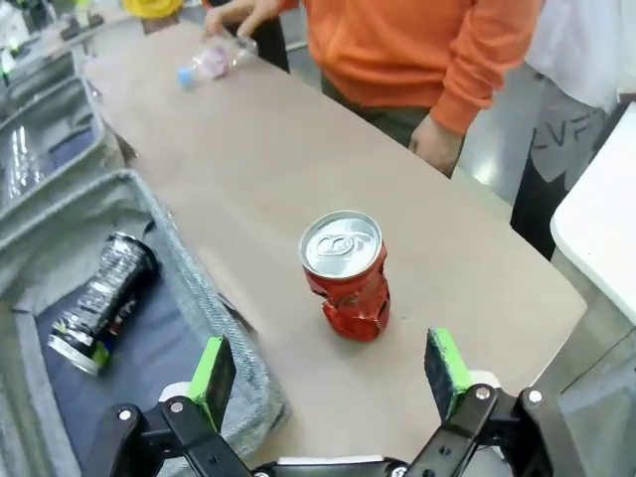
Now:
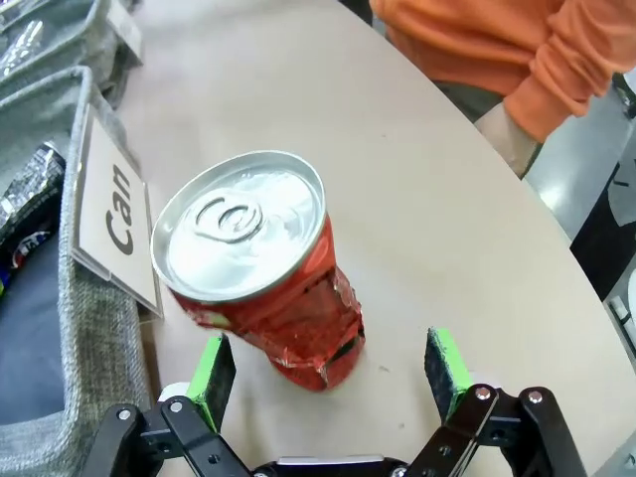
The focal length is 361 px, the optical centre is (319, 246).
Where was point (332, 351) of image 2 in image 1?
[380, 306]
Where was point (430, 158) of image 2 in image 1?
[388, 183]
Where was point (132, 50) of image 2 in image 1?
[129, 145]
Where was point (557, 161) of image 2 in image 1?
[481, 141]
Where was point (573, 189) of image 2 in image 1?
[502, 161]
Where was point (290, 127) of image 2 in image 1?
[286, 185]
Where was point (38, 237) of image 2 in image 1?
[130, 306]
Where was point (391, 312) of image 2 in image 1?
[396, 285]
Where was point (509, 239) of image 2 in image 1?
[453, 222]
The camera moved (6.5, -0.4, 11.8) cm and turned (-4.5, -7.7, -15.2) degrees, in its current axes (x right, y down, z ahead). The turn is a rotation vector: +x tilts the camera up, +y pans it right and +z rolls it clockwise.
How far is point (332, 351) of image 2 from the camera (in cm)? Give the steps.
Same point in image 1: (380, 306)
Lens distortion: small
Without the rotation = (380, 306) rotated by (4.5, 7.7, 15.2) degrees = (415, 299)
Disparity in x = 415 - 332 = 83 px
Pixels from centre = 415 - 319 = 96 px
Depth = (focal length * move right - pixels from centre * move ahead) / disparity = (361 * 6.5 - 96 * 11.8) / 83 = (2346.5 - 1132.8) / 83 = 1213.7 / 83 = 14.6 cm
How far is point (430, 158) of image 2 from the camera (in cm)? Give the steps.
Same point in image 1: (388, 183)
Lens distortion: too large to triangulate
Estimated depth ~ 27.4 cm
